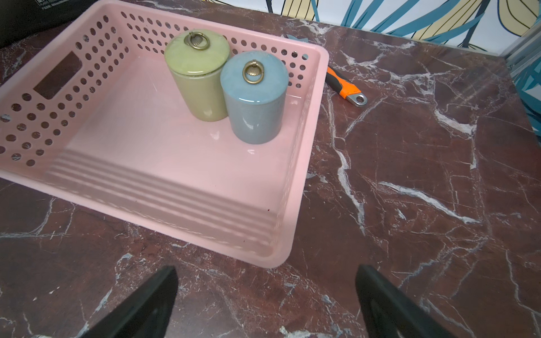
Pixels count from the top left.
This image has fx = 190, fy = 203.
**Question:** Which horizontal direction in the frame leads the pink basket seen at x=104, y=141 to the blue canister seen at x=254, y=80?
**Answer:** right

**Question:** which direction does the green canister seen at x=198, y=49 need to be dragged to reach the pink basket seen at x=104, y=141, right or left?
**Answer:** left

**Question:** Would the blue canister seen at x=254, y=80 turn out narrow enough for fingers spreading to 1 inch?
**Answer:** no

